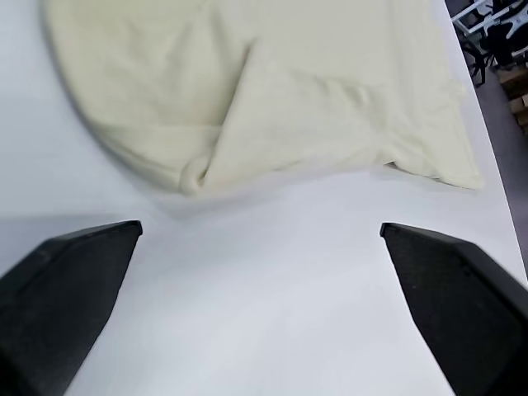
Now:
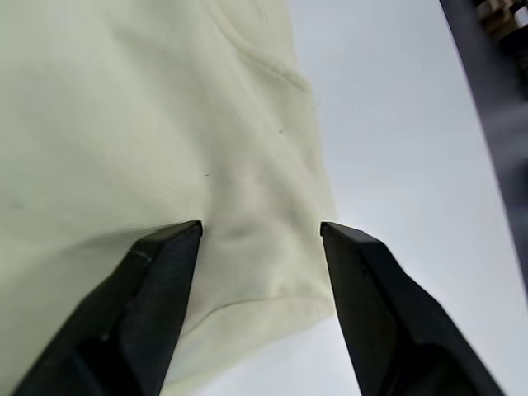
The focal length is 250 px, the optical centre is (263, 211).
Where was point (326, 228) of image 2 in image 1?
on the gripper
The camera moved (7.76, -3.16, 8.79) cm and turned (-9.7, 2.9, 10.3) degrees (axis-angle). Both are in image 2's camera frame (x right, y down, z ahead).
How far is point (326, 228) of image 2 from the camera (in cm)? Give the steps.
In image 1: it moves with the camera, so can't triangulate
Estimated depth ~ 9.4 cm
